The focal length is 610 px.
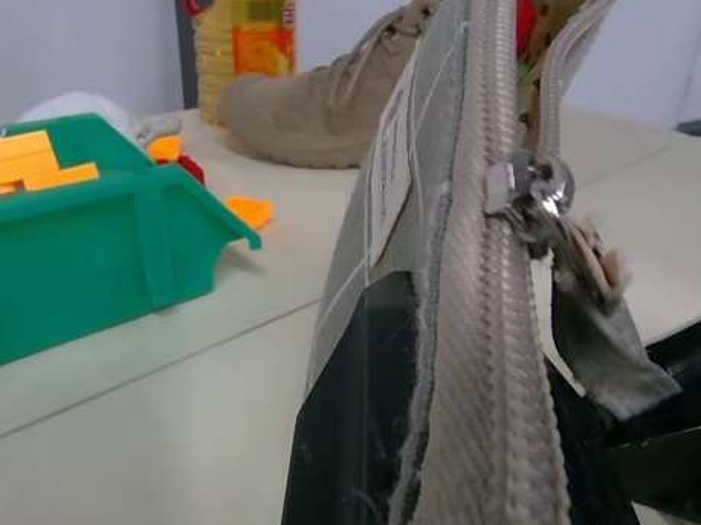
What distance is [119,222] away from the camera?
0.276 m

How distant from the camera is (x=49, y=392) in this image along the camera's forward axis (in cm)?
25.8

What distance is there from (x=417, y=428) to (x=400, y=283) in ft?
0.072

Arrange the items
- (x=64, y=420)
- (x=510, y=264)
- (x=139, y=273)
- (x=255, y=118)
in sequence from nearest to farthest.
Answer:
(x=510, y=264) → (x=64, y=420) → (x=139, y=273) → (x=255, y=118)

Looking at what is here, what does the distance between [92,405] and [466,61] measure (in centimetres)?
22.0

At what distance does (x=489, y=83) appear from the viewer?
85 millimetres

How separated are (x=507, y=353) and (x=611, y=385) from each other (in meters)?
0.029

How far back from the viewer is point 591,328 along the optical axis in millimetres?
77

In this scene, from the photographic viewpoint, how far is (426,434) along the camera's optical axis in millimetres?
62

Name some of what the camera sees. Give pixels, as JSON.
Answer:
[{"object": "red marker", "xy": [527, 23]}]

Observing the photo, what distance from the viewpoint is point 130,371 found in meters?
0.270

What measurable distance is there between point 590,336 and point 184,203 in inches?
9.49

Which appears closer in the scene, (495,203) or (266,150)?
(495,203)

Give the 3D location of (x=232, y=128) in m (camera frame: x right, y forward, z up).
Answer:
(-0.097, 0.499, 0.111)

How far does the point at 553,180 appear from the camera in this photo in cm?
7.0

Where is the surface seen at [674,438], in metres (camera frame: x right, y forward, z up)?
(0.043, 0.080, -0.024)

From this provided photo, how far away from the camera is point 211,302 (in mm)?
319

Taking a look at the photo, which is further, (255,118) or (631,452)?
(255,118)
